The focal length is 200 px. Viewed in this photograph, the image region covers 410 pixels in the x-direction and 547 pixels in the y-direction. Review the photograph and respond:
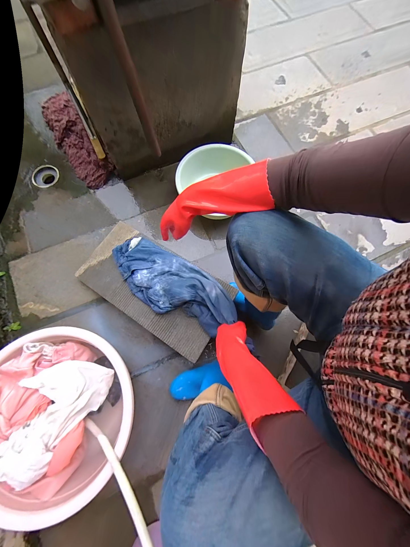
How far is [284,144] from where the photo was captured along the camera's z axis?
1057 millimetres

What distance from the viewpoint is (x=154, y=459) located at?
663 millimetres

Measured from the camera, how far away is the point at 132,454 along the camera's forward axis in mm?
667

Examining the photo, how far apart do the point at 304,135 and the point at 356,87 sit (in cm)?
58.8

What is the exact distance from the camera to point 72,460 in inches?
21.28

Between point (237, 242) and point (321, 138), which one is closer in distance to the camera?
point (237, 242)

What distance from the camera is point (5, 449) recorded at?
19.90 inches

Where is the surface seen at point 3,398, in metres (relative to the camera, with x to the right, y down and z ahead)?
(-0.550, 0.340, 0.535)

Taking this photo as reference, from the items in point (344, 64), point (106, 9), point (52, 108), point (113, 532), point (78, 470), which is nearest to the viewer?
point (106, 9)

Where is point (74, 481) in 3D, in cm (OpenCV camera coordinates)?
(-34.5, 54.8, 51.7)

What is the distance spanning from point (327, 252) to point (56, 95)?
1.500 metres

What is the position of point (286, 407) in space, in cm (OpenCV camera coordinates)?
(13.0, 21.5, 31.5)

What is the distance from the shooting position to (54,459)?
0.507 m

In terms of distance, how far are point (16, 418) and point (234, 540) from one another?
61.1cm

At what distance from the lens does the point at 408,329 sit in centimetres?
17.1

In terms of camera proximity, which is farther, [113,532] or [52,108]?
[52,108]

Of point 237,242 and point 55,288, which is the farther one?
point 55,288

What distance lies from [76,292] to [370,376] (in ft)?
3.030

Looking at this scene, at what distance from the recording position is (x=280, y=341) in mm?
771

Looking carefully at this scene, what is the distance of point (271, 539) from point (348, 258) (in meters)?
0.440

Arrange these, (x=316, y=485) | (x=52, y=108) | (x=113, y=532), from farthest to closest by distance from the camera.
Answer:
1. (x=52, y=108)
2. (x=113, y=532)
3. (x=316, y=485)

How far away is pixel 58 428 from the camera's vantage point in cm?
52.2

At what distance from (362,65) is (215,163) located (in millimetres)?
1438
